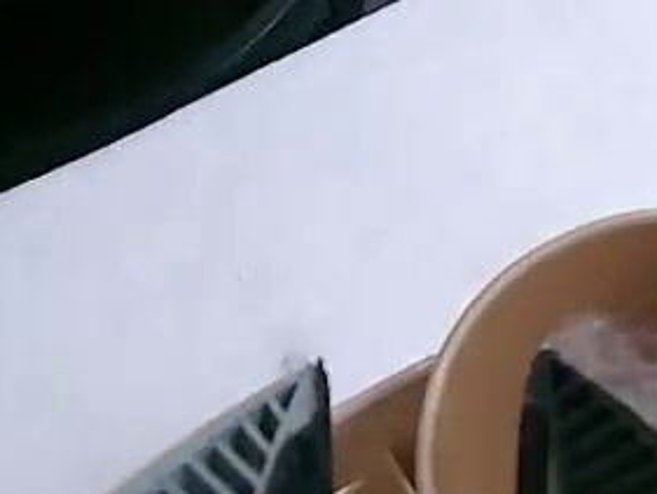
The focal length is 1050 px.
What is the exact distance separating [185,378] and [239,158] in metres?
0.09

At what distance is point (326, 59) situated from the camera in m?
0.43

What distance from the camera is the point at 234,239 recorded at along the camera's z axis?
1.304 ft

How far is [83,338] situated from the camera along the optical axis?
0.39 m

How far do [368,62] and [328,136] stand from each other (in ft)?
0.13

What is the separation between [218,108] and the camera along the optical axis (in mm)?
428

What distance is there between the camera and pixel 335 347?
0.37m

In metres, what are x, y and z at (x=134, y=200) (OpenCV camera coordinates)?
(-0.075, -0.018, 0.413)

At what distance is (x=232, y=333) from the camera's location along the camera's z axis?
37.9 centimetres

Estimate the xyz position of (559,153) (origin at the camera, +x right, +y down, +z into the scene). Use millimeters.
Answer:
(88, -35, 394)

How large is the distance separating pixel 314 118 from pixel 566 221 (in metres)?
0.11

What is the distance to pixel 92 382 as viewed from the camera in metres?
0.38

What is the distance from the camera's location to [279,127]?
1.376 ft

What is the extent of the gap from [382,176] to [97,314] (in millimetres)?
117

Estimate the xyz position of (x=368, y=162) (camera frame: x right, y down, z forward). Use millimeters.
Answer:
(15, -32, 405)

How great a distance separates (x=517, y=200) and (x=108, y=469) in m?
0.17

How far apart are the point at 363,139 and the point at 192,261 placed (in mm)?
81

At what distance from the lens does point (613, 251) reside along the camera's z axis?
7.26 inches
